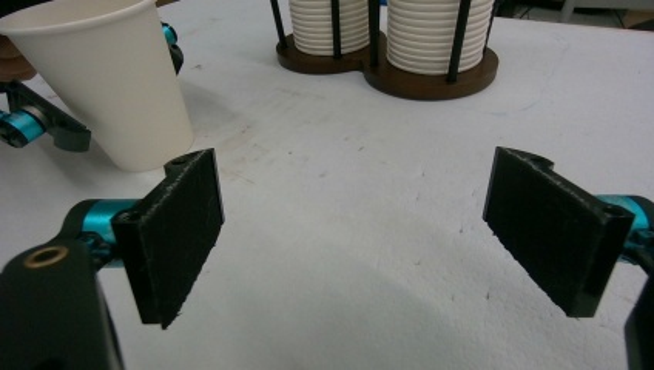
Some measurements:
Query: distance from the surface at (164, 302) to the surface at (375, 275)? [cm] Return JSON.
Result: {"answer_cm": 9.2}
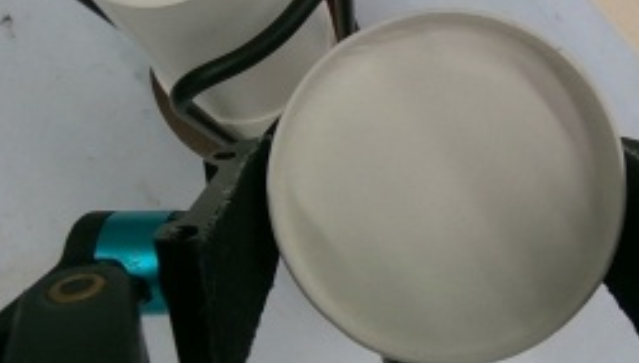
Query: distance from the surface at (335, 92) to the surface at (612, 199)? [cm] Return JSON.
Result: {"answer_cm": 5.1}
